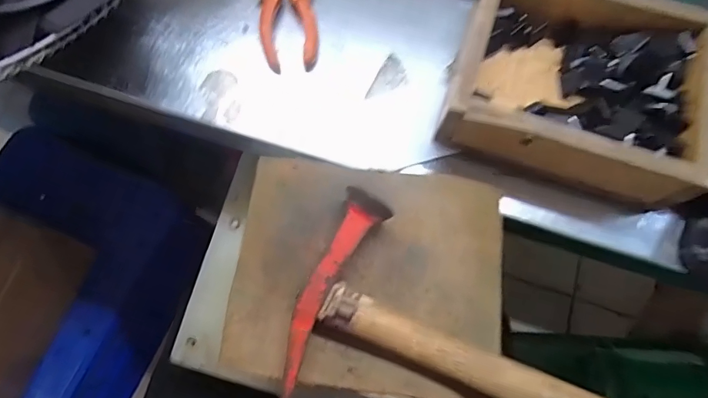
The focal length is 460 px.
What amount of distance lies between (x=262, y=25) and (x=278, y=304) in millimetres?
243

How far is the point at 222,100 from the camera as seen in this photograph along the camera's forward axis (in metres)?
0.398

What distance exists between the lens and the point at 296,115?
401mm

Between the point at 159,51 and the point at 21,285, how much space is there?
47.9 centimetres

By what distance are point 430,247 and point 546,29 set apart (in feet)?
0.739

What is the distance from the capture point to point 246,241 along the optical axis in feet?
1.078

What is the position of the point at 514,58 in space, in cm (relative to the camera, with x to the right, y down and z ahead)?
(13.7, -12.2, 40.4)

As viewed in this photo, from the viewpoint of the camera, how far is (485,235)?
13.39 inches

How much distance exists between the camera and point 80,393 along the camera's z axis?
0.811 m

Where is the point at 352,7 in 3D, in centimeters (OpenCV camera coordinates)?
(-0.3, -18.1, 42.3)

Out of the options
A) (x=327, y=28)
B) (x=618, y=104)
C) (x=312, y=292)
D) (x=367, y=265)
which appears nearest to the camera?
(x=312, y=292)

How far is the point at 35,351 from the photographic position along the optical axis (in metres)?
0.750

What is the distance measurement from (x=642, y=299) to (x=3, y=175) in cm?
145.0

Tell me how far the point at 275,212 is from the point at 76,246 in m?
0.623

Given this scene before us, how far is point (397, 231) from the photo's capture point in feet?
1.100

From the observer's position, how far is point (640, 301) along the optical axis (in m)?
1.174

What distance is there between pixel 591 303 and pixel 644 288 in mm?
124

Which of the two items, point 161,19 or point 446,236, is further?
point 161,19

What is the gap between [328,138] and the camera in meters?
0.397

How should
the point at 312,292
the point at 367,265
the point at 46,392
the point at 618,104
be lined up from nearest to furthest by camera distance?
the point at 312,292, the point at 367,265, the point at 618,104, the point at 46,392

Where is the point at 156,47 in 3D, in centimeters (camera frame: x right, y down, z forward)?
(-18.2, -14.0, 40.1)

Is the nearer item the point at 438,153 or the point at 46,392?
the point at 438,153

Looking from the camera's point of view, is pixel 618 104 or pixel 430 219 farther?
pixel 618 104
